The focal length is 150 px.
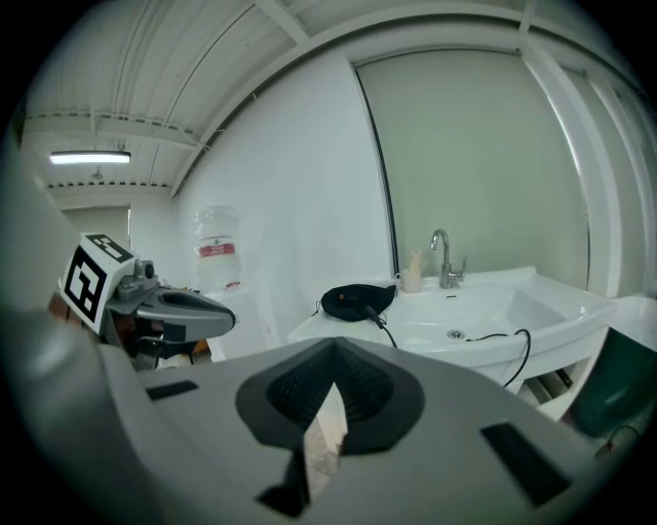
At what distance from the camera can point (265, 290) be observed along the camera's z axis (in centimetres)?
118.7

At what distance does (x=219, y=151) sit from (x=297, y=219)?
1.707 m

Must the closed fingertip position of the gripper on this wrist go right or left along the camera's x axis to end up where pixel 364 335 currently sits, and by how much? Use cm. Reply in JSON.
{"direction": "right", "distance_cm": 10.6}

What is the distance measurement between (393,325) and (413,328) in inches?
4.60

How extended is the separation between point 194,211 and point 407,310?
2943 mm

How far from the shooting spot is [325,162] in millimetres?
834

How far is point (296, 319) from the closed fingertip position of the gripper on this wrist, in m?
1.054

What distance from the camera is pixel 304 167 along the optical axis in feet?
2.971

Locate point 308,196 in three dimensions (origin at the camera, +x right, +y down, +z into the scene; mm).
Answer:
(-137, -397, 912)

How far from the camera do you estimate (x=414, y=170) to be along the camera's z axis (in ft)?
2.429

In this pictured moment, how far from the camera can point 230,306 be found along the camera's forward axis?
0.714 metres

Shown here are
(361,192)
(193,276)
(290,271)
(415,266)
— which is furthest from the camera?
(193,276)

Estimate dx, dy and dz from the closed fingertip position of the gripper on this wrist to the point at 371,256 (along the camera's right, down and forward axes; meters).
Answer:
(0.214, -0.072, 0.671)

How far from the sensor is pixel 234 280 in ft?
2.660

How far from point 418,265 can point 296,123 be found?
1.243 metres

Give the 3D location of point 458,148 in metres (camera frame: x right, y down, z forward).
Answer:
(0.719, -0.634, 0.607)

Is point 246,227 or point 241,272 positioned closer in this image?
point 241,272

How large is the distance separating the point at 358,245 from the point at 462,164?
2.478ft

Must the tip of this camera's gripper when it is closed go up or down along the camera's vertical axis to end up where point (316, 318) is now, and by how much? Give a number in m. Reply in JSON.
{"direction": "down", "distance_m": 0.140}

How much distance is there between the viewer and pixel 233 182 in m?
1.308

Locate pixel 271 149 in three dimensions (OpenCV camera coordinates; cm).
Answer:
(-46.9, -88.5, 103.2)

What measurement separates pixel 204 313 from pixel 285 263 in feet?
3.054

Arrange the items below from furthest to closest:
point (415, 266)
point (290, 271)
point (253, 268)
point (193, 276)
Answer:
1. point (193, 276)
2. point (253, 268)
3. point (290, 271)
4. point (415, 266)

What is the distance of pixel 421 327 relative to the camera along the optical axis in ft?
1.813

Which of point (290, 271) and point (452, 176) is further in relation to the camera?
point (290, 271)

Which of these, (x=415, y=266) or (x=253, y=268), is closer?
(x=415, y=266)

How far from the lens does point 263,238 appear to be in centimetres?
113.4
